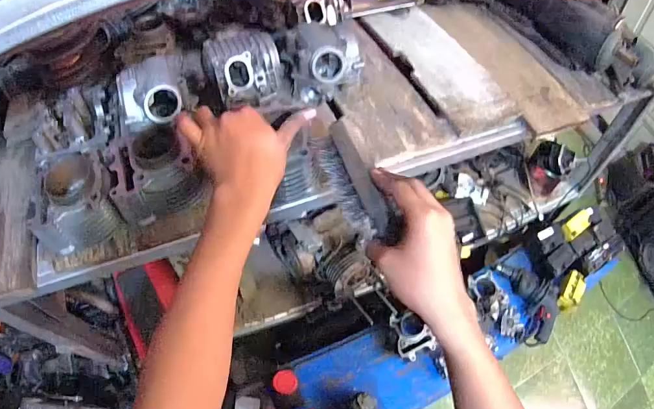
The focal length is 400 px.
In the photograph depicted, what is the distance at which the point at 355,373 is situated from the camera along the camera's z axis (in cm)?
97.8

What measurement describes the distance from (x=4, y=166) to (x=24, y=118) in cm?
10.0

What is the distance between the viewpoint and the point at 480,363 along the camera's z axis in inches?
12.96

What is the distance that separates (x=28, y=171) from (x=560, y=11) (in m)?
1.16

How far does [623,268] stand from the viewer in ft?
5.39

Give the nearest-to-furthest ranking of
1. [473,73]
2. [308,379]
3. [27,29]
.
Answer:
[27,29] < [473,73] < [308,379]

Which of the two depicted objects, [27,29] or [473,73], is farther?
[473,73]

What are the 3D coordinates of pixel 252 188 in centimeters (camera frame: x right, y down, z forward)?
(-7.4, -1.6, 39.5)

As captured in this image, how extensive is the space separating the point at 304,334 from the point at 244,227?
3.572 ft

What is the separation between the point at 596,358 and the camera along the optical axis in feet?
4.76

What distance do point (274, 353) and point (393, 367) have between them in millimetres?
512

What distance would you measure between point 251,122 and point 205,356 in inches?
9.55

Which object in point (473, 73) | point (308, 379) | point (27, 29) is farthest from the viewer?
point (308, 379)

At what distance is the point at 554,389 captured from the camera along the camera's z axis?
132.5 cm

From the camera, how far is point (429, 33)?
77.9cm

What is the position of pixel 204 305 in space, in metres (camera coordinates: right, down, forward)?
(-0.112, 0.093, 0.349)

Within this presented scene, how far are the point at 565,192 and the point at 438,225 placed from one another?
1147mm

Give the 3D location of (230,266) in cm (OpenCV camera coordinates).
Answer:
(-9.1, 5.9, 37.0)

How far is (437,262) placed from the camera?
0.35 metres

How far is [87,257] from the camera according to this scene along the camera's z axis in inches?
18.88

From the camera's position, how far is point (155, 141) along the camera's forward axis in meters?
0.49

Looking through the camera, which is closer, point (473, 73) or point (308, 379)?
point (473, 73)

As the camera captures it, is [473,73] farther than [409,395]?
No
